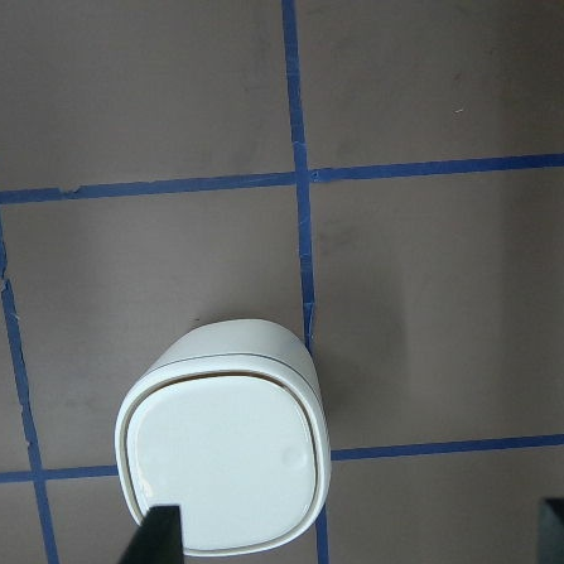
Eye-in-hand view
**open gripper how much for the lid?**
The lid: about 11 cm.

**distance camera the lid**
Around 35 cm.

